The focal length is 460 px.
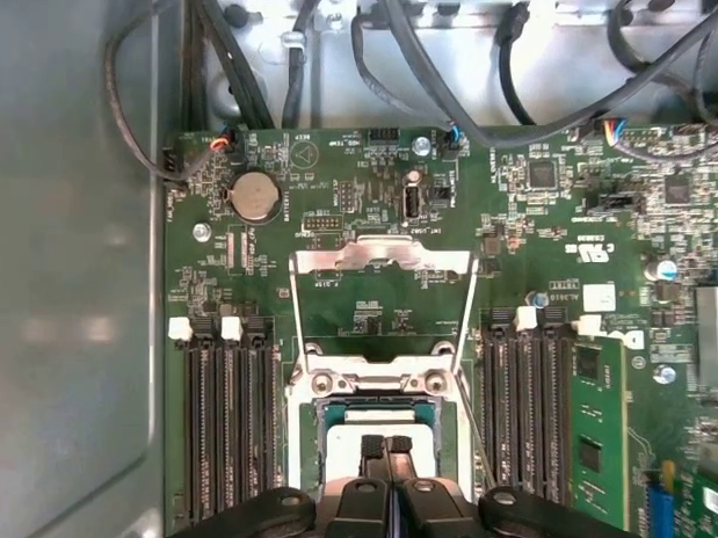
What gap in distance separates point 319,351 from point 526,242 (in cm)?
9.9

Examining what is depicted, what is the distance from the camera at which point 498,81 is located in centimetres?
21.1

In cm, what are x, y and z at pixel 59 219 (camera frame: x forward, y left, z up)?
(13.4, 8.8, 1.4)

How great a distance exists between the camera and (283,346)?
19.4cm

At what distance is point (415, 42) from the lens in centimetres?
14.1

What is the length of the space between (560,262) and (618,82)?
93 mm

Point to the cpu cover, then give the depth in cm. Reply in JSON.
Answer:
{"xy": [379, 255], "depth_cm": 19.1}

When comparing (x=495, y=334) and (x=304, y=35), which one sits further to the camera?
(x=304, y=35)

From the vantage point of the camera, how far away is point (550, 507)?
10.1cm

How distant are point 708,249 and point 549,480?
4.68 inches

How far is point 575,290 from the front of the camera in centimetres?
19.4

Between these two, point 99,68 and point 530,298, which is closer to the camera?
point 99,68

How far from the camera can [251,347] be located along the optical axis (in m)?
0.188

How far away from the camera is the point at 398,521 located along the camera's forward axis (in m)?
0.112

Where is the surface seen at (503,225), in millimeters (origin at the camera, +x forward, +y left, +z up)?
(195, -61, 18)

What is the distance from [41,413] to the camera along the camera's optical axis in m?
0.124

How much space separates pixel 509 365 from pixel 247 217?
12.5 cm

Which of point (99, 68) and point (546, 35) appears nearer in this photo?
point (99, 68)
